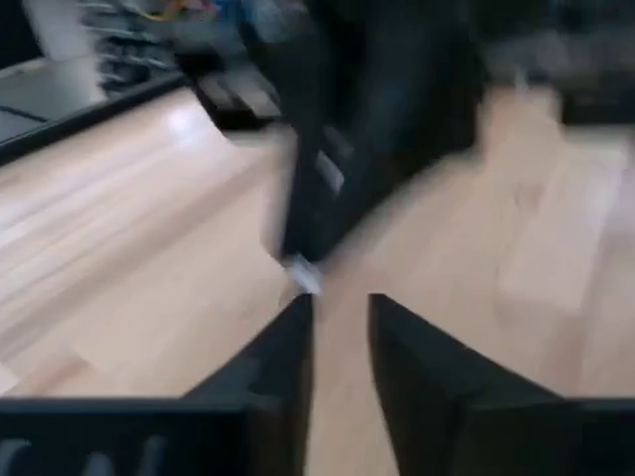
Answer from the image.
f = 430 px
Which one is less deep in the scene, the point at 508,254 or the point at 392,94? -> point at 392,94
Which one is less deep in the scene, the point at 327,382 or the point at 136,144? -> point at 327,382
Which one is less deep in the scene, the point at 389,239 or the point at 323,312? -> point at 323,312
Depth estimate for the point at 102,316, please. (in cm) A rough figure will do. Leave out the unit. -> 25
how far the point at 392,94 from the point at 102,316
(in cm) A rough figure will do. Leave out the unit. -> 21
